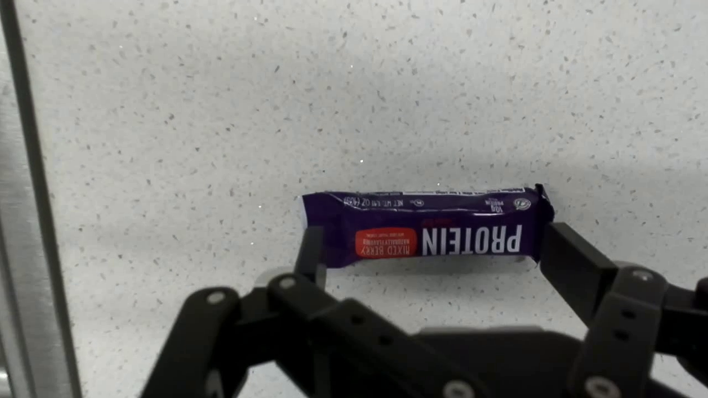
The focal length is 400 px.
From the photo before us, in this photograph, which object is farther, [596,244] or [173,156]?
[596,244]

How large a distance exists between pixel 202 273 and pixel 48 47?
0.148 meters

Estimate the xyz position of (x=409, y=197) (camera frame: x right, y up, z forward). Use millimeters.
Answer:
(29, -1, 232)

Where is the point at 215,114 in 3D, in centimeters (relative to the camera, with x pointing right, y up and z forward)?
(-7.8, 4.4, 22.2)

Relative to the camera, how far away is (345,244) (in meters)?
0.235

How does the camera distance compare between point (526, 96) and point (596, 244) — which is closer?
point (526, 96)

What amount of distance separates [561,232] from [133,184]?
0.733 feet

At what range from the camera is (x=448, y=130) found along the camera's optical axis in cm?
22.7

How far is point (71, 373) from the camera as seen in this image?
27.5cm

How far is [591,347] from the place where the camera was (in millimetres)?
78

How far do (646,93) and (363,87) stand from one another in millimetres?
156

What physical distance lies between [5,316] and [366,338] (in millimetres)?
296

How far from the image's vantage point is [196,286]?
0.257 m

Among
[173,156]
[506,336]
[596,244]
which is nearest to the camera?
[506,336]

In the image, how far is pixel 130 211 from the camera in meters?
0.240

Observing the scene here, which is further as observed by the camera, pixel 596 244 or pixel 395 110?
pixel 596 244

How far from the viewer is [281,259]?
0.252m

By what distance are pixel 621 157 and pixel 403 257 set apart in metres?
0.139

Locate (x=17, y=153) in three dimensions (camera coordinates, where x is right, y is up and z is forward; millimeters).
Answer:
(-189, 23, 225)

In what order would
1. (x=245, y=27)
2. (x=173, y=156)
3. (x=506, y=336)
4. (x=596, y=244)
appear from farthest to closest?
(x=596, y=244), (x=173, y=156), (x=245, y=27), (x=506, y=336)

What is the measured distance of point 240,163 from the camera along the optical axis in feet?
0.760

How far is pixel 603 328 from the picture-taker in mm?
84

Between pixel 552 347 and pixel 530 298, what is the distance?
0.191 metres
